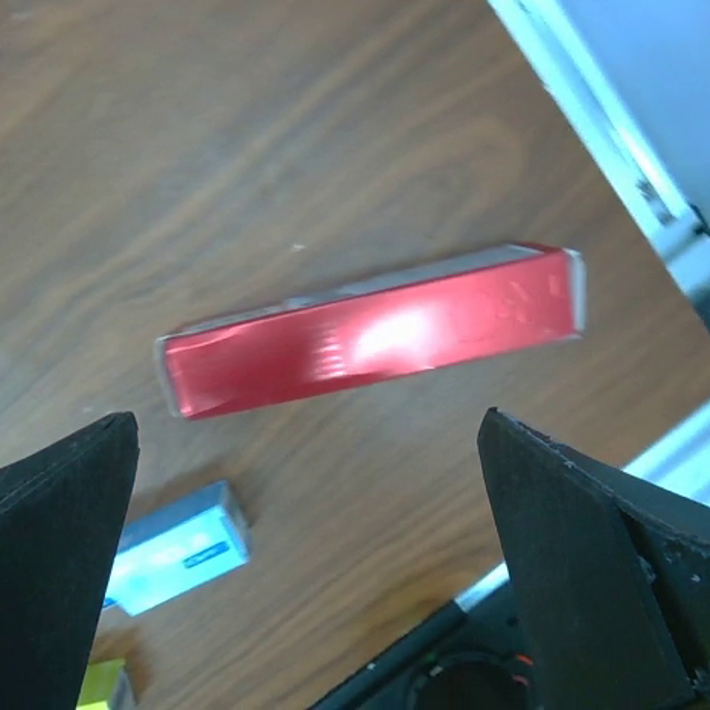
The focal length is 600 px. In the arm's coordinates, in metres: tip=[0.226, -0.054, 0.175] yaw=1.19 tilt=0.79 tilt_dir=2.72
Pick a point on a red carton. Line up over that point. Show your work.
Red carton: pixel (502, 299)
Where the gripper would land: (297, 370)
Offset right in the picture ≈ 0.092 m
Offset up in the picture ≈ 0.031 m
Picture right, in the arm's axes = (cos(yaw), sin(yaw)) = (cos(1.19), sin(1.19)) = (0.372, 0.928)
Picture up, in the arm's axes = (-sin(yaw), cos(yaw)) = (-0.928, 0.372)
Move = offset right × picture right + offset up × picture up = 0.092 × (0.372, 0.928) + 0.031 × (-0.928, 0.372) = (0.005, 0.097) m
New position = tip + move = (0.226, -0.054) + (0.005, 0.097) = (0.231, 0.043) m
Length of the move = √(0.005² + 0.097²) = 0.097 m
Lined up before moving (within 0.02 m)? 0.097 ≥ 0.02, so no
